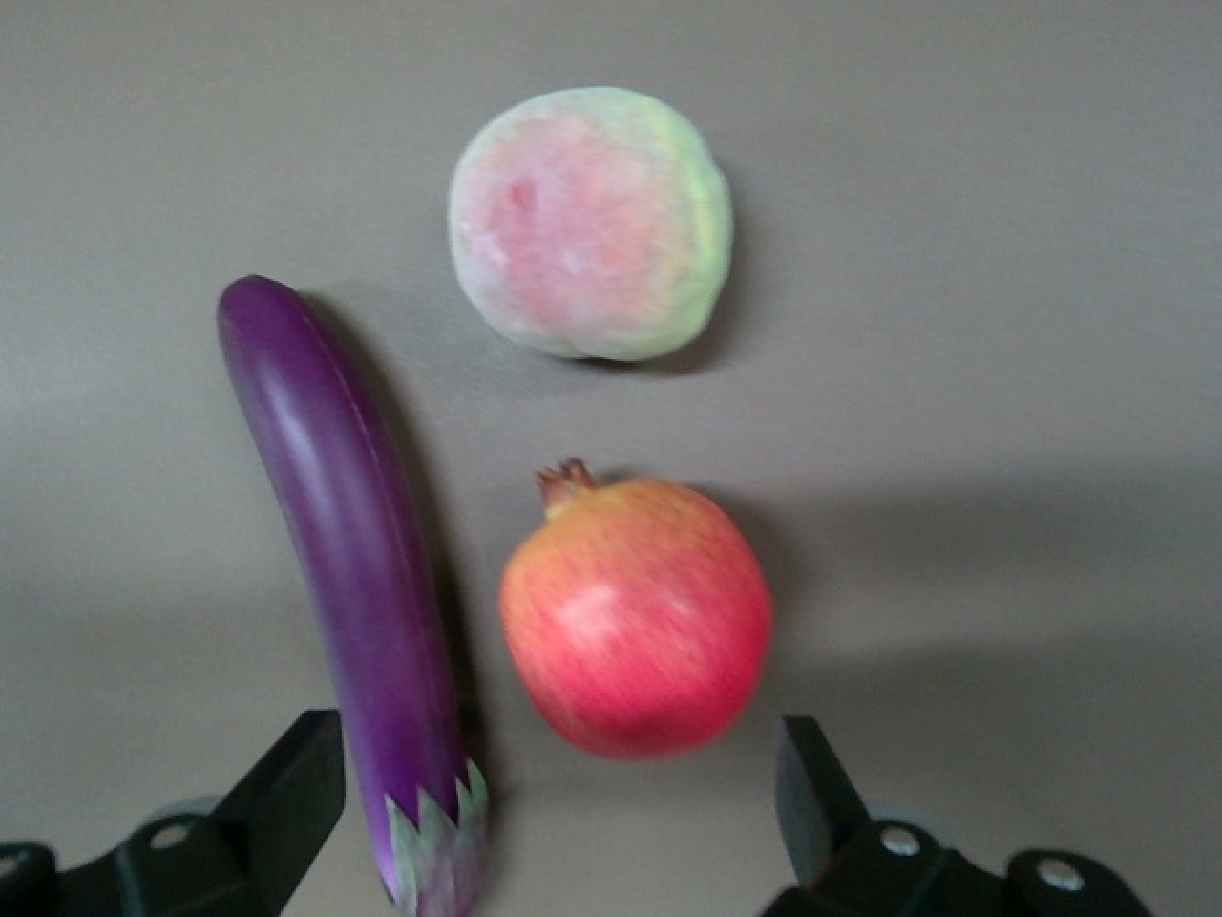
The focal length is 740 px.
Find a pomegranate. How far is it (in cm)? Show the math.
Pixel: (636, 618)
Opposite edges: (602, 756), (666, 482)
Apparent size = sqrt((666 - 602)^2 + (756 - 482)^2) = 281 px
Real size ≈ 7.3 cm
Depth = focal length * real size / apparent size = 740 * 7.3 / 281 = 19.2 cm
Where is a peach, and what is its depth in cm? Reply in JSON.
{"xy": [592, 222], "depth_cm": 17.8}
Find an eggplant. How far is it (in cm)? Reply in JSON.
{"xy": [344, 593], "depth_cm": 22.7}
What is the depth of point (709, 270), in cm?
19.1
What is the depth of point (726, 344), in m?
0.239
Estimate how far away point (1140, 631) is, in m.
0.221
